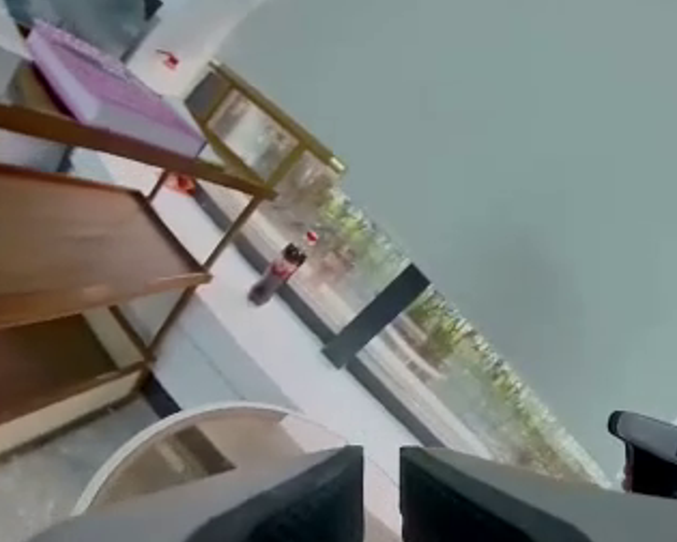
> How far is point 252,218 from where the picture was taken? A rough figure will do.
About 1057 mm.
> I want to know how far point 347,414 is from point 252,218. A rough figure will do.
About 676 mm.
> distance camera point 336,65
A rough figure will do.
About 789 mm.
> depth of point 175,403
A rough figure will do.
About 783 mm.
